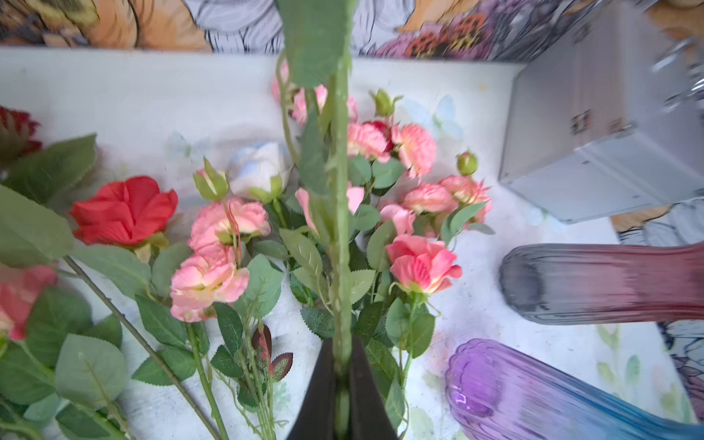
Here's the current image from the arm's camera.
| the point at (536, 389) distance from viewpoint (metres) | 0.222 |
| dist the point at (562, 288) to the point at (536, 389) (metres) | 0.135 |
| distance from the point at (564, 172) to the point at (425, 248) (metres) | 0.272 |
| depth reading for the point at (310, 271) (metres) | 0.241 |
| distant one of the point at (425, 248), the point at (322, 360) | point at (425, 248) |
